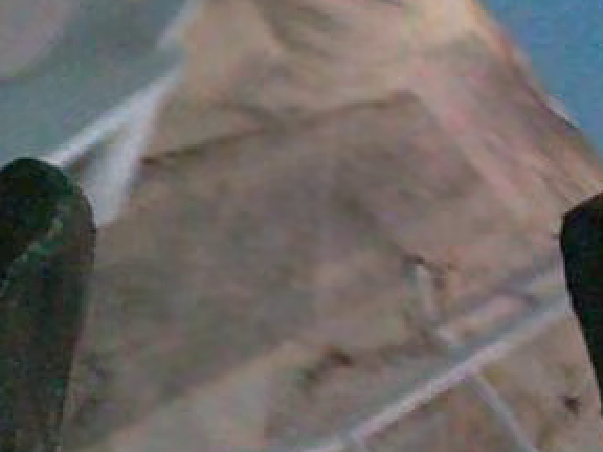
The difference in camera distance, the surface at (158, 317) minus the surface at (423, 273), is -10.9 inches.
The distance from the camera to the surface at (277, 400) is 40.1 inches.
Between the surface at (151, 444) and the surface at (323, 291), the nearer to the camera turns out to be the surface at (151, 444).
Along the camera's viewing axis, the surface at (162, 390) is 37.3 inches out.
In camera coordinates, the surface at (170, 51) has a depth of 32.8 inches.
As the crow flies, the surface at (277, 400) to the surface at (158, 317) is 6.8 inches.
